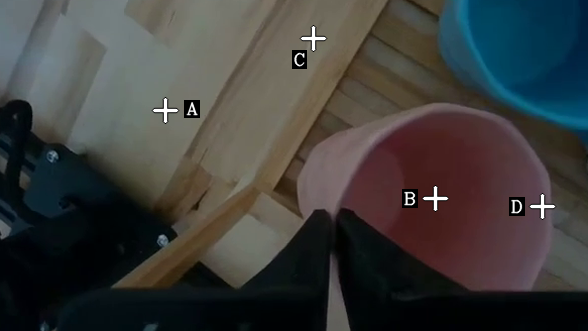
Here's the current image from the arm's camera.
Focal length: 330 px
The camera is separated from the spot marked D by 11 cm.
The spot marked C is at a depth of 21 cm.
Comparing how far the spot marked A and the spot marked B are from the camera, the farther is the spot marked A.
